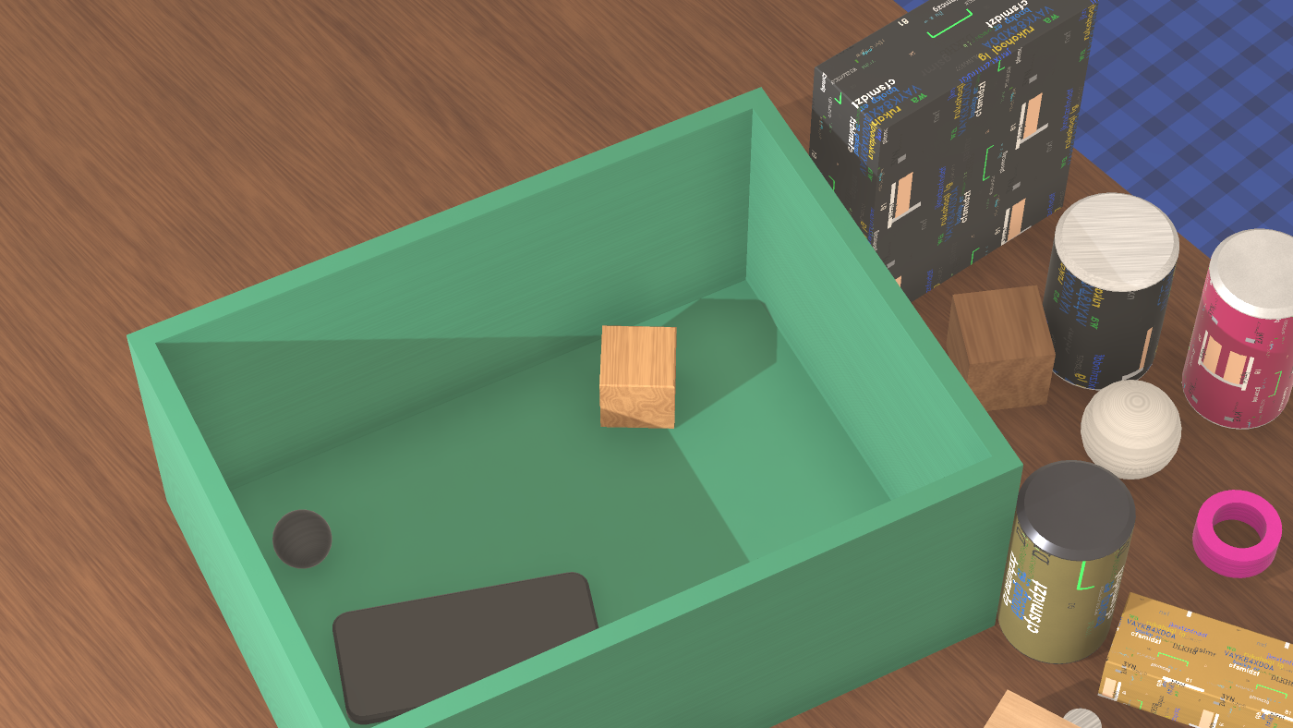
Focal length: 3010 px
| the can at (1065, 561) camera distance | 1.65 m |
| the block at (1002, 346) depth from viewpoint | 1.81 m |
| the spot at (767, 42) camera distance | 2.02 m |
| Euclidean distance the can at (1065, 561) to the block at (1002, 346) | 0.20 m |
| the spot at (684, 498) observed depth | 1.81 m |
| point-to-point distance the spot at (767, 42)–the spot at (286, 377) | 0.46 m |
